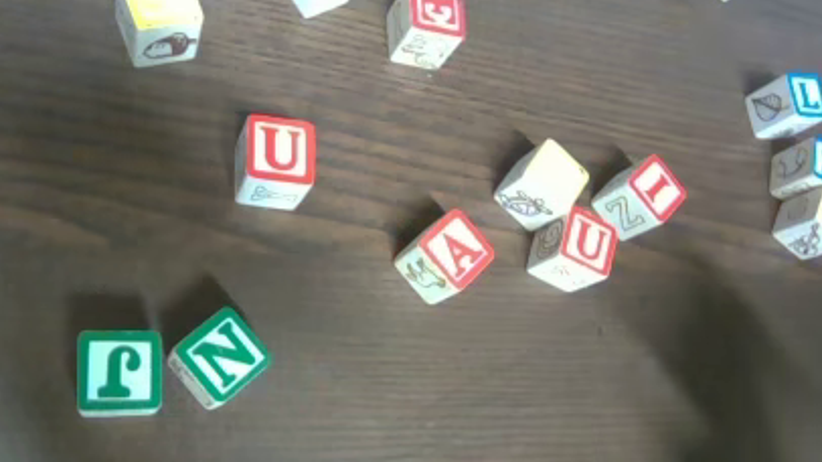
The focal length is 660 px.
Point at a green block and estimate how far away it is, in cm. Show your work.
Position in the image: (118, 355)
Opposite edges: (77, 373), (160, 373)
Apparent span = 160 − 77 = 83 px
True span ≈ 3.0 cm
Depth = focal length × true span / apparent span = 660 × 3.0 / 83 = 23.9 cm
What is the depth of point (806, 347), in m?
0.413
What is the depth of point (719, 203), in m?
0.413
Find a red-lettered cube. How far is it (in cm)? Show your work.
Position in the image: (276, 159)
Opposite edges: (269, 208), (282, 118)
Apparent span = √((282 − 269)² + (208 − 118)²) = 91 px
True span ≈ 4.0 cm
Depth = focal length × true span / apparent span = 660 × 4.0 / 91 = 29.0 cm
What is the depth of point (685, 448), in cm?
36.6
